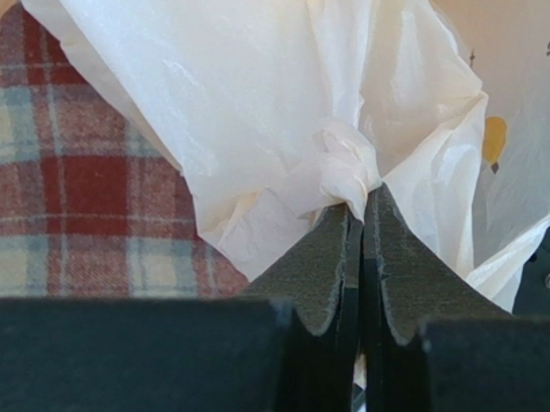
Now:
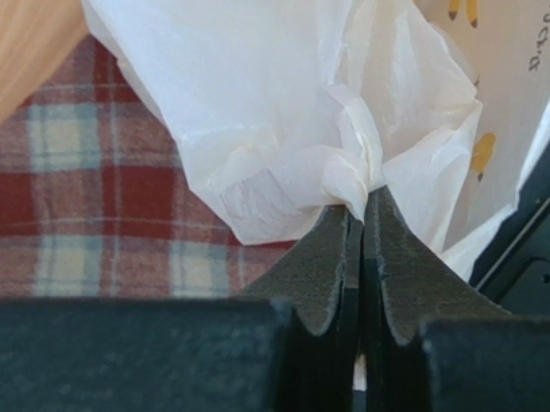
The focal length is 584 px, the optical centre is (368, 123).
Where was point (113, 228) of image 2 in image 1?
[59, 225]
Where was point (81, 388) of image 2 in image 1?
on the gripper
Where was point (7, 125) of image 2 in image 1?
out of view
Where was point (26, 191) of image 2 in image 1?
out of view
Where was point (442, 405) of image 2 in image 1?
on the gripper
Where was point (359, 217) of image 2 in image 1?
on the gripper
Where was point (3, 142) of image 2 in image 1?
out of view
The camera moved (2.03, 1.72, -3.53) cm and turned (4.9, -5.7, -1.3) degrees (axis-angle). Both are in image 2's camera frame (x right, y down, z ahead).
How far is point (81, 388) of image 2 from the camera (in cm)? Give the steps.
In image 1: it moves with the camera, so can't triangulate
Depth ≈ 3.1 cm
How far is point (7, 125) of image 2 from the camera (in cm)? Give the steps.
In image 1: out of view, so can't triangulate
Depth ≈ 37.3 cm
